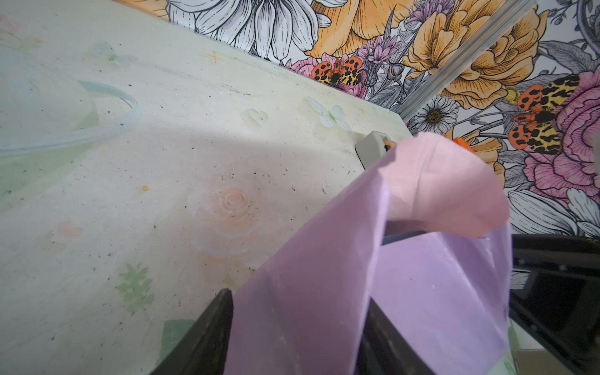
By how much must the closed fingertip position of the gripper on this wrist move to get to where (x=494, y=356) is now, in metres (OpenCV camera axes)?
(0.115, 0.042, 0.026)

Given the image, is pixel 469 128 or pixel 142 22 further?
pixel 469 128

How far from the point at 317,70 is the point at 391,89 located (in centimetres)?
26.9

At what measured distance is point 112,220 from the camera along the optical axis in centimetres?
18.0

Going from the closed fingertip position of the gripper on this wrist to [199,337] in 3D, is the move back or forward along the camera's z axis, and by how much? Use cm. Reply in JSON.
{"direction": "back", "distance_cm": 2.7}

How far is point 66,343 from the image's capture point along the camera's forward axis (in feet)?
0.443

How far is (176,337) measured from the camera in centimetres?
16.1

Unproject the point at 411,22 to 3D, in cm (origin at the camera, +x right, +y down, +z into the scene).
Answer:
(28.5, -35.2, 50.2)

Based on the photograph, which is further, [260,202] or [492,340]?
[260,202]

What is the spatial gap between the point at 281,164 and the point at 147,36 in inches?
10.73

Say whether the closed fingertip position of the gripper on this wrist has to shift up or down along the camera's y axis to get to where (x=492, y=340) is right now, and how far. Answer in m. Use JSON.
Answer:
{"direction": "down", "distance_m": 0.036}

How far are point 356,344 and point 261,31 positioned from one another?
51.7 cm

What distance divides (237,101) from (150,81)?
11.7cm

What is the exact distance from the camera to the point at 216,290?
18.9 cm

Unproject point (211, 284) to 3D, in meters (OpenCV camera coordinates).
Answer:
(-0.073, 0.087, 0.190)

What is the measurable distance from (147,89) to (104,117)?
0.066m

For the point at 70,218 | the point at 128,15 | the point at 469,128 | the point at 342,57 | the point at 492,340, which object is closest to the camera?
the point at 492,340

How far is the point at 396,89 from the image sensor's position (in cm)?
66.7

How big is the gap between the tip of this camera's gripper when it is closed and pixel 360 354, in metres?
0.034

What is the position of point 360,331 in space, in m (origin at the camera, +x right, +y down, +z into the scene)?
(0.022, 0.046, 0.068)

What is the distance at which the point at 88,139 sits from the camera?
204 mm

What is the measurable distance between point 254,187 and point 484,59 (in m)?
0.712

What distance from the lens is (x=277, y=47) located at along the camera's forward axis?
477 mm

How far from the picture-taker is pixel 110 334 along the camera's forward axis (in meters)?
0.146

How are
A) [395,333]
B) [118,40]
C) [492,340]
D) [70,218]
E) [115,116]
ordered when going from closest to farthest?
1. [395,333]
2. [492,340]
3. [70,218]
4. [115,116]
5. [118,40]

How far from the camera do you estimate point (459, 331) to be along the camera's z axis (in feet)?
0.393

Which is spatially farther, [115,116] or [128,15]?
[128,15]
